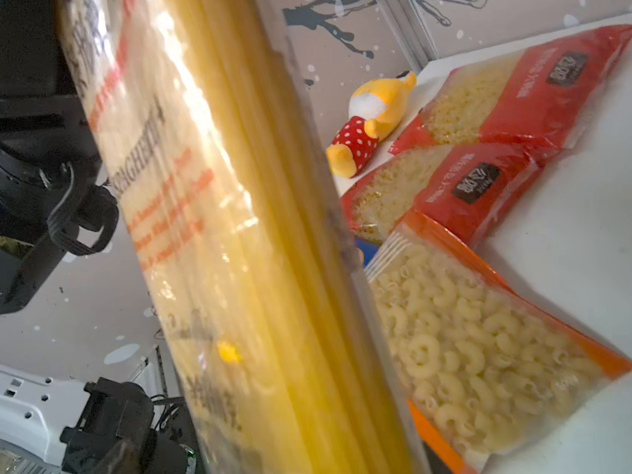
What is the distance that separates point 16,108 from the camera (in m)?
0.109

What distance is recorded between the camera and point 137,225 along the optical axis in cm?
8.7

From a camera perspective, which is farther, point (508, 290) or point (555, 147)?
point (555, 147)

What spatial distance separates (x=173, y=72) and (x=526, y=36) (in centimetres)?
74.9

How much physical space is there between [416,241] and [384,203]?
12.8cm

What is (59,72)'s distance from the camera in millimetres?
110

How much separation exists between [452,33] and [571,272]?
561 mm

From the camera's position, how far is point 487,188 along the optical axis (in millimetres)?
393

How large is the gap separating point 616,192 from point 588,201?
0.019 metres

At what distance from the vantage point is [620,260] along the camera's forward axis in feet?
1.036

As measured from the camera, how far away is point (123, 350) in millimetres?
669

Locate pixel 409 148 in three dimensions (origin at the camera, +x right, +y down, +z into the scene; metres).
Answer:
(0.125, -0.115, 0.542)

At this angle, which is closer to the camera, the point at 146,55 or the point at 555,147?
the point at 146,55

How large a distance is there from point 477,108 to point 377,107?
0.171 metres

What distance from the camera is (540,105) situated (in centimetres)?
43.1

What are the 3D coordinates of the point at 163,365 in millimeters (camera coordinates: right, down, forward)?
(-274, 215, 638)

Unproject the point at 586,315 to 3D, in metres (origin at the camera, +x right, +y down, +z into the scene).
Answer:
(0.197, 0.055, 0.304)

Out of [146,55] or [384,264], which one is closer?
[146,55]

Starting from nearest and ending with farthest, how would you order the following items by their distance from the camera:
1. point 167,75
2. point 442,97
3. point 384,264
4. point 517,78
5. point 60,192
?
point 167,75, point 60,192, point 384,264, point 517,78, point 442,97

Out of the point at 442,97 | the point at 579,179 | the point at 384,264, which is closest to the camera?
the point at 384,264

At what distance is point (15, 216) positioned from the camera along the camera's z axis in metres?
0.192

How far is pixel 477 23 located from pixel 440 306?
1.920 ft

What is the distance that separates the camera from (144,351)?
68.8 centimetres
